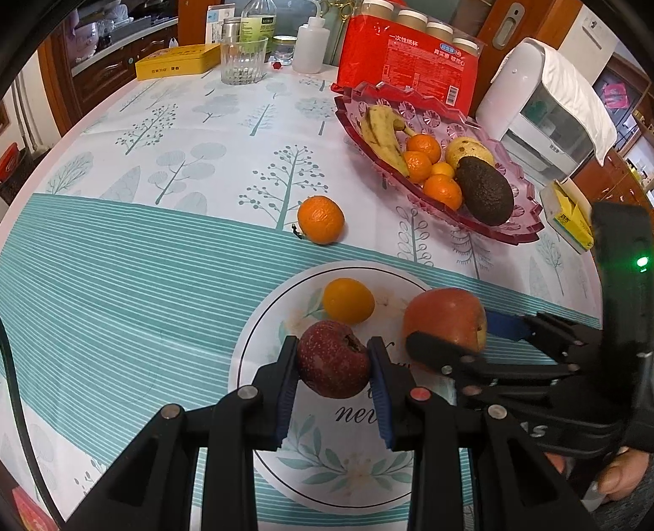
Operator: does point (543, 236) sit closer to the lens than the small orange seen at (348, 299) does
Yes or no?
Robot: no
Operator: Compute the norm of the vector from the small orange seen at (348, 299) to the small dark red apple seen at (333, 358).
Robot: 0.080 metres
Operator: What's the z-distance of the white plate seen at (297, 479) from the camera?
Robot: 0.130 metres
